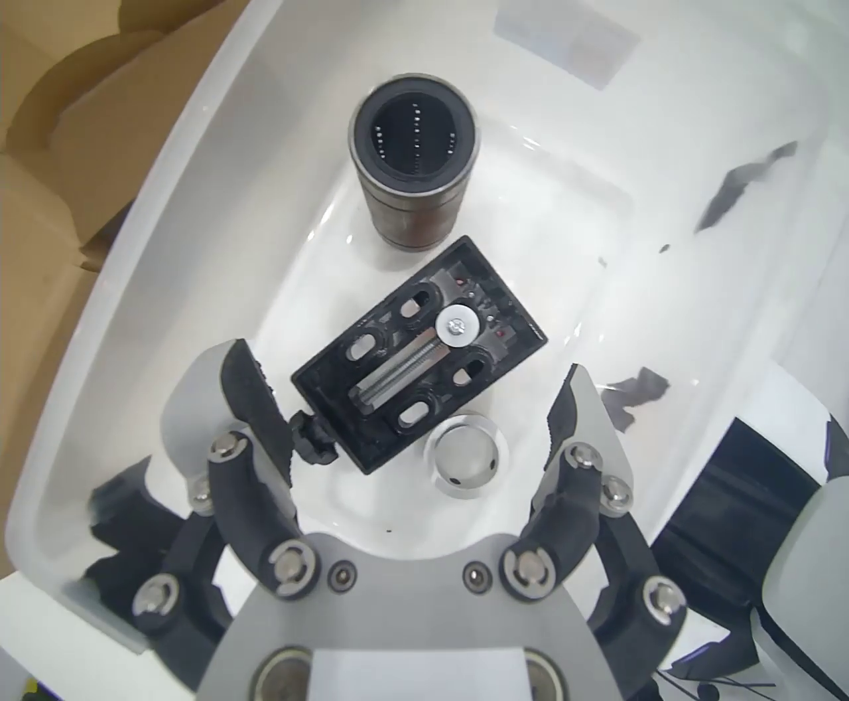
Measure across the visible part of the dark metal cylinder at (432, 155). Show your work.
Physical size ≈ 4.8 cm
Edge pixels: (359, 179), (479, 140)
Size in the image = √((479 − 359)² + (179 − 140)²) = 126 px
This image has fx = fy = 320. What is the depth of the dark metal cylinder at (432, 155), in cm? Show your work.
Depth = focal length × physical size ÷ size in the image = 320 × 4.8 ÷ 126 = 12.2 cm
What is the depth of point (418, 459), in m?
0.195
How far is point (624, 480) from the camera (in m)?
0.084
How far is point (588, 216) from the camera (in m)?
0.192
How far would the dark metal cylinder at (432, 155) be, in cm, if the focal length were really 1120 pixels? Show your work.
Depth = focal length × physical size ÷ size in the image = 1120 × 4.8 ÷ 126 = 42.7 cm
